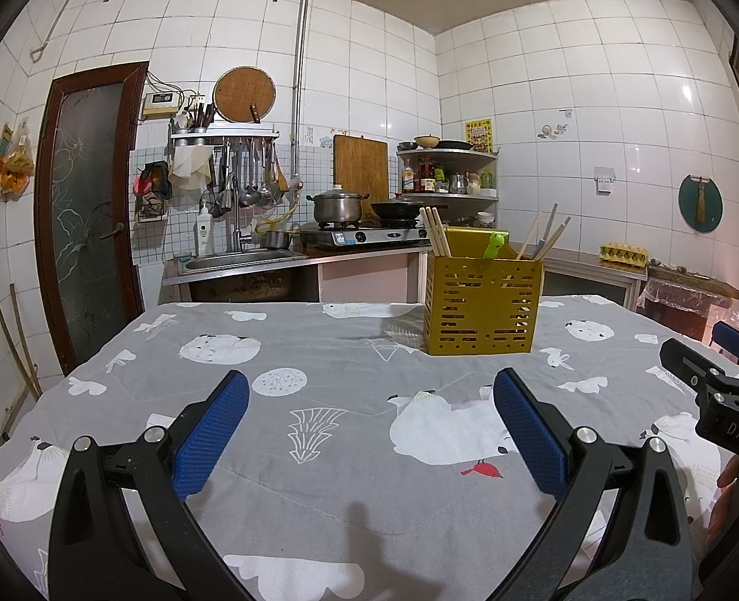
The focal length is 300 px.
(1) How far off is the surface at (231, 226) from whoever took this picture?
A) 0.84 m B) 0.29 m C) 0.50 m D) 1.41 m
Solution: D
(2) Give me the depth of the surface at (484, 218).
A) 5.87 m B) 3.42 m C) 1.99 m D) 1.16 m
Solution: C
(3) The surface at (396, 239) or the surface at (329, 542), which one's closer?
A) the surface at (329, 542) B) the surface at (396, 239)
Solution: A
